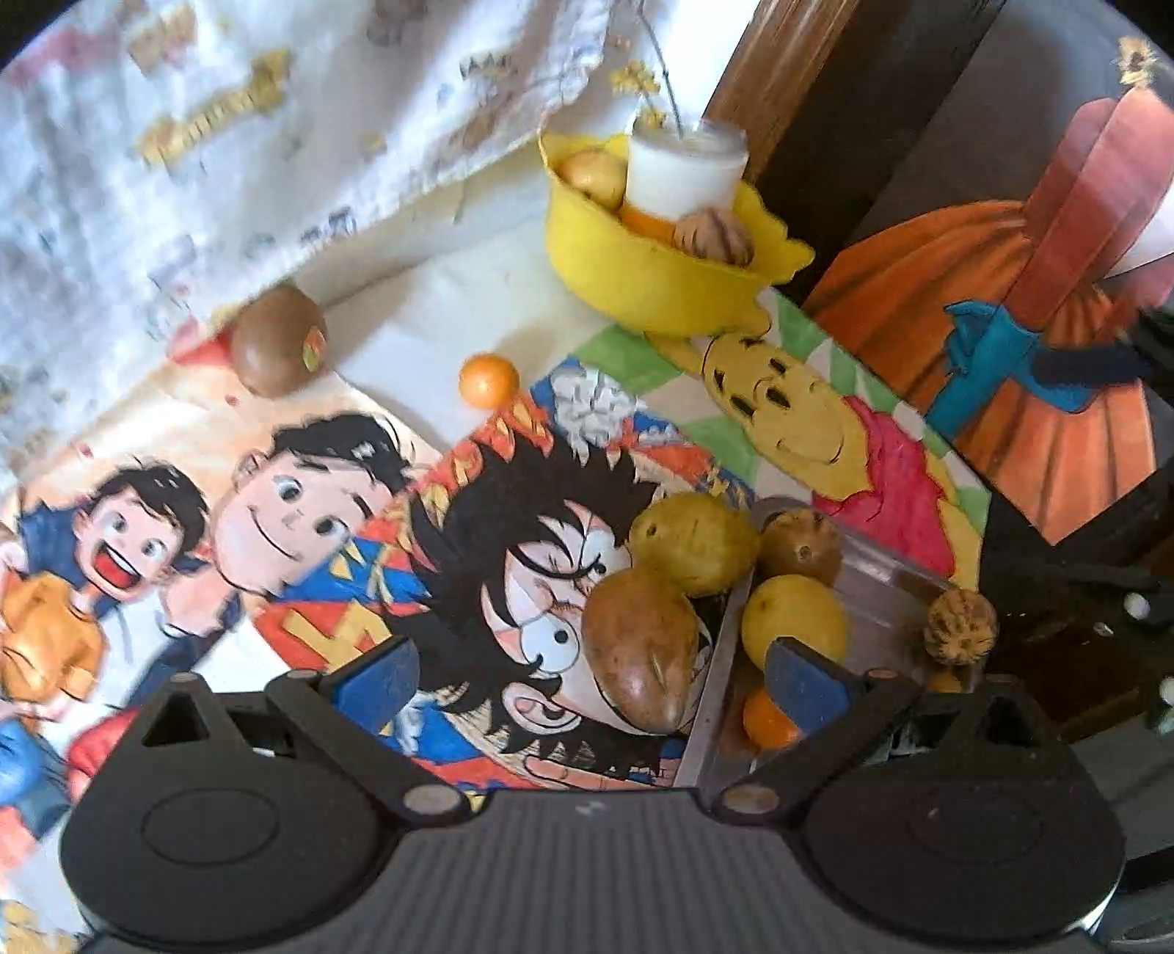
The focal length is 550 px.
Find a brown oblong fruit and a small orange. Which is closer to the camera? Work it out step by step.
Brown oblong fruit: at (639, 646), depth ≈ 21.7 cm
Small orange: at (489, 379), depth ≈ 29.6 cm
Compare the depths: 21.7 < 29.6
Answer: brown oblong fruit
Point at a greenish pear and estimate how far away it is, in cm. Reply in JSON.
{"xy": [694, 544], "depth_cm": 25.1}
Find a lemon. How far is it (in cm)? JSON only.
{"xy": [793, 621], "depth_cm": 24.5}
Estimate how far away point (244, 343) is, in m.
0.235
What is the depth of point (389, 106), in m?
0.216
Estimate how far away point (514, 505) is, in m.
0.285
